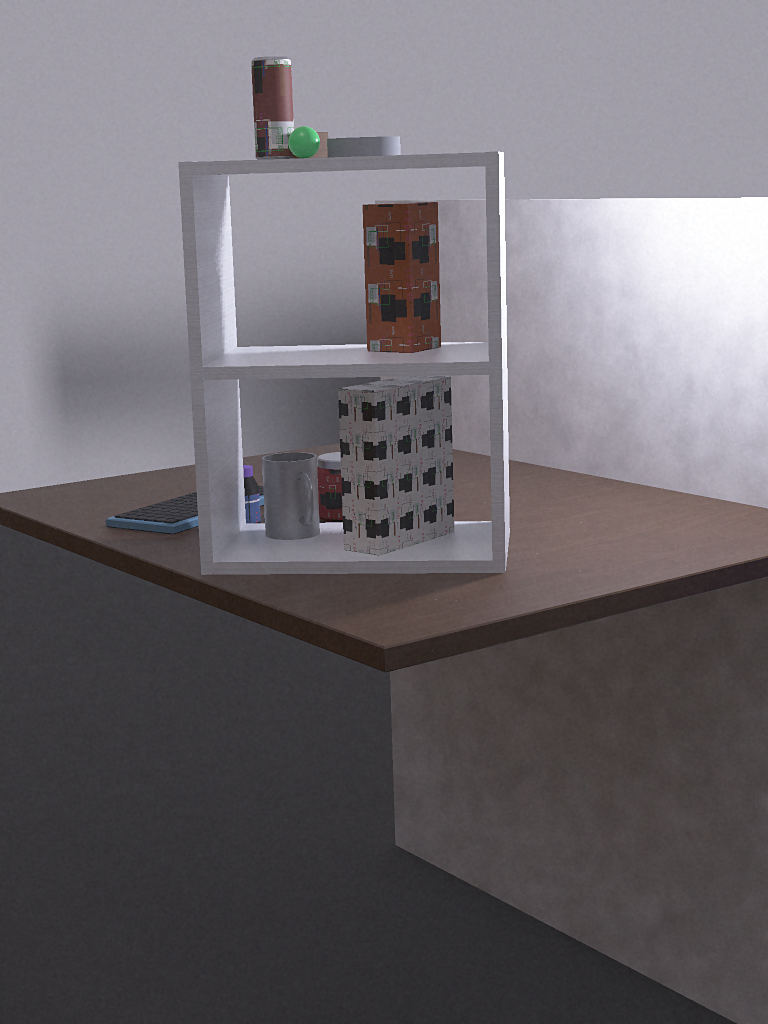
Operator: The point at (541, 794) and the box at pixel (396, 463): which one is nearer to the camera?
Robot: the box at pixel (396, 463)
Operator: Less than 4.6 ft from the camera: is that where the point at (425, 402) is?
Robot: no
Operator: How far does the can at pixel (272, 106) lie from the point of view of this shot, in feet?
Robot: ~7.1 ft
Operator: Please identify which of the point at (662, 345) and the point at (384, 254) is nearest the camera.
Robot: the point at (384, 254)
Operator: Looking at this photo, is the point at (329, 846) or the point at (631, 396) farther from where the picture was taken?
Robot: the point at (329, 846)
